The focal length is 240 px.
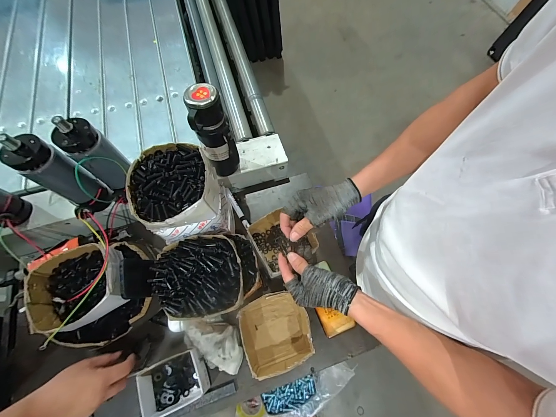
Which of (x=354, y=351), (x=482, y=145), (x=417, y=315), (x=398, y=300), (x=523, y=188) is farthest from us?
(x=354, y=351)

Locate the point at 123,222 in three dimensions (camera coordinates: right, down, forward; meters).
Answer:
(-0.454, 0.042, 0.707)

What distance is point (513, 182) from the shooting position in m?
0.21

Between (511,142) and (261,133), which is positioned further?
(261,133)

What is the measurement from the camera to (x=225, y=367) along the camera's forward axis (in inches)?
19.97

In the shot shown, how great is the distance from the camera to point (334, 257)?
2.077 ft

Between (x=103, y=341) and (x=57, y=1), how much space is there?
1.58 metres

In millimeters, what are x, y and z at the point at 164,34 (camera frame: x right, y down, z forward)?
(-406, -623, 858)

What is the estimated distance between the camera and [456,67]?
183.8 centimetres

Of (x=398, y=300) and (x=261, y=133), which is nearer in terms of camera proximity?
(x=398, y=300)

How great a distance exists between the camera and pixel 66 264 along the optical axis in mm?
516

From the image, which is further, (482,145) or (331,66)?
(331,66)

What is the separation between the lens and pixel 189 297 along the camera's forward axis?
17.11 inches

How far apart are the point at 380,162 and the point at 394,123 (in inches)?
56.80

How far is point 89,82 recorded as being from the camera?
75.9 cm

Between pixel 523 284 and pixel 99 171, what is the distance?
2.233 ft

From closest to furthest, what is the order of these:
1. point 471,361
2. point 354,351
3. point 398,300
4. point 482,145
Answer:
point 482,145 → point 471,361 → point 398,300 → point 354,351

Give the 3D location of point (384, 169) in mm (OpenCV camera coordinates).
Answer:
(171, -62, 385)

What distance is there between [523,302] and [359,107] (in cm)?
170.0

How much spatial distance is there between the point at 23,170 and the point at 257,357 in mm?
586

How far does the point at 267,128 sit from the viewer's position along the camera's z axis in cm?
70.3

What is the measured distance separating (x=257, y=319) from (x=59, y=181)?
1.703 ft

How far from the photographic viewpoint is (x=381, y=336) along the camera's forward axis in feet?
1.12
